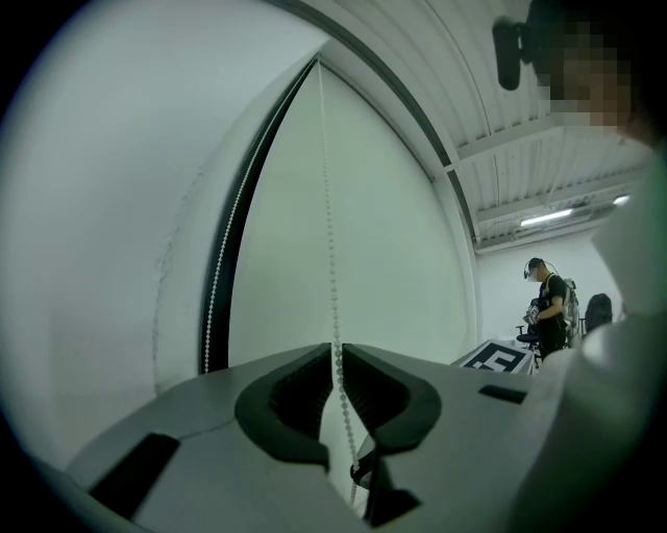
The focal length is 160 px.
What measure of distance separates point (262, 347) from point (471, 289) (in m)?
1.36

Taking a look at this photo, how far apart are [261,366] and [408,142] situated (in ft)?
4.77

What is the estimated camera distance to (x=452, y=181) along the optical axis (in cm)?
137.8

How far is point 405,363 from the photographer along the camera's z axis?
66mm

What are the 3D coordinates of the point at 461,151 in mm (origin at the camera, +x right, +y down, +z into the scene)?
(1296, -1175, 1099)

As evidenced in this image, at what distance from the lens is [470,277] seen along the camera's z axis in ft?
3.15

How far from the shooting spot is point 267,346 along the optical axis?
16.5 centimetres

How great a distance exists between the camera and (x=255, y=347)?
15.8 centimetres

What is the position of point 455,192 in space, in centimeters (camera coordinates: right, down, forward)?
(149.6, -91.8, 151.3)

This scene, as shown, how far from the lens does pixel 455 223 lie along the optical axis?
110.6cm

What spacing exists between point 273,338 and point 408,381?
0.525 feet

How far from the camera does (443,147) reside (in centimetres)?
105.8

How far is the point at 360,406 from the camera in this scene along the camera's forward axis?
76 millimetres

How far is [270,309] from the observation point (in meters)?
0.17

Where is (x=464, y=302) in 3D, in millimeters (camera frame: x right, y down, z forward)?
(986, 267, 962)
